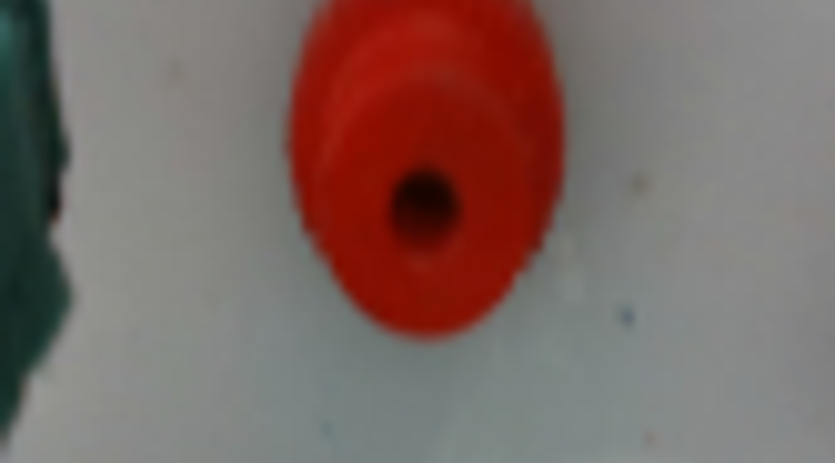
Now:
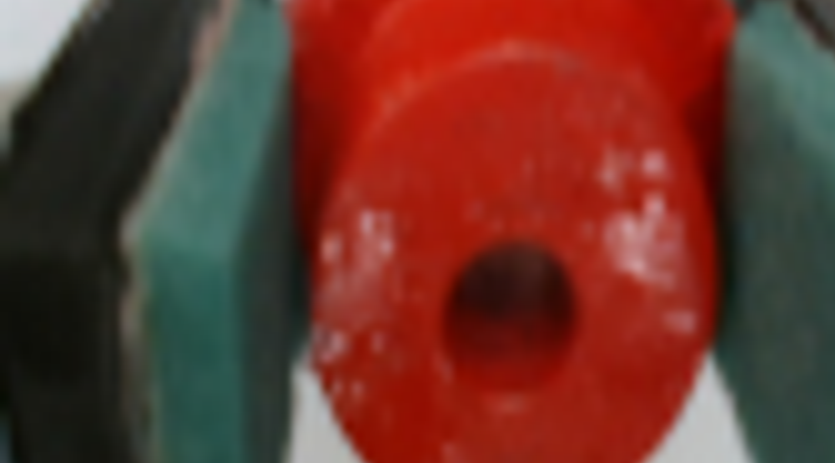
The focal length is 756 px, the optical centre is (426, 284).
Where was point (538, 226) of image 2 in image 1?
moved
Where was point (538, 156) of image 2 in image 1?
moved
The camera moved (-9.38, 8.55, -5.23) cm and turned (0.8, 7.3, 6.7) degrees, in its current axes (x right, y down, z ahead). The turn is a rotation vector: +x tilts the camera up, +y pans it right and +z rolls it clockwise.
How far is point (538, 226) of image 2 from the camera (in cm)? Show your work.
Same point in image 1: it moved, so can't triangulate
Estimated depth ≈ 9.2 cm
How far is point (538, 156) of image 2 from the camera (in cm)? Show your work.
Same point in image 1: it moved, so can't triangulate
Estimated depth ≈ 9.0 cm
